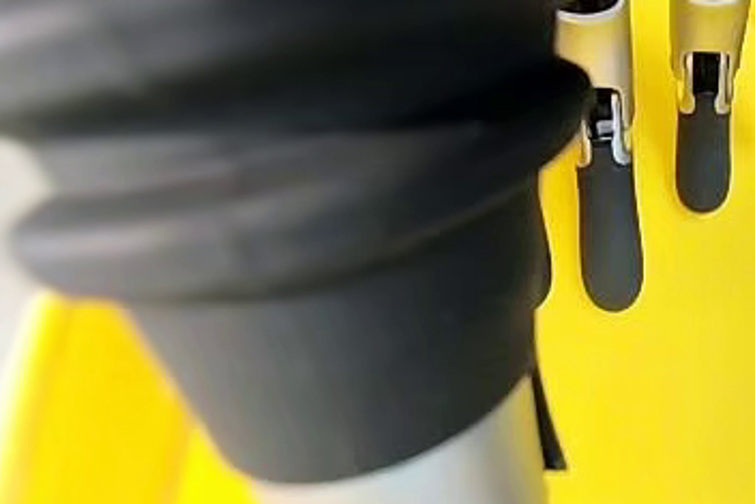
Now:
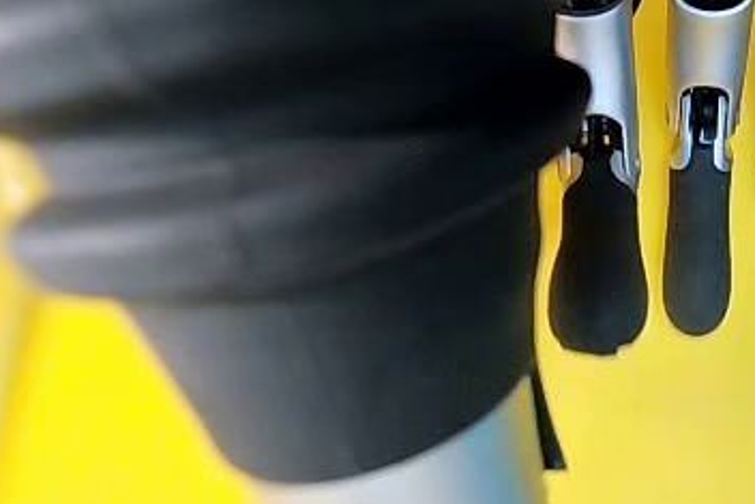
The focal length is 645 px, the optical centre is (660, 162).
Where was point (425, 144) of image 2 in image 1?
on the gripper
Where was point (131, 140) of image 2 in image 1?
on the gripper
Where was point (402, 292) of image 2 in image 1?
on the gripper
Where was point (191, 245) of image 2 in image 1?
on the gripper
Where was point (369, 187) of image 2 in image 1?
on the gripper
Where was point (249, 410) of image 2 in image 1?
on the gripper
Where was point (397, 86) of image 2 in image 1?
on the gripper
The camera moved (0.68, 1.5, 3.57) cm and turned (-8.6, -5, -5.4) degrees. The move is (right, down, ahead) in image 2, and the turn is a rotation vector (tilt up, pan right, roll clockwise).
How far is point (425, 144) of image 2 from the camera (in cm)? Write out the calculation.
Match in image 1: it moves with the camera, so can't triangulate
Depth ~ 5.1 cm
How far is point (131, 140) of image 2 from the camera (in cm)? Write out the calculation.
Match in image 1: it moves with the camera, so can't triangulate
Depth ~ 4.5 cm
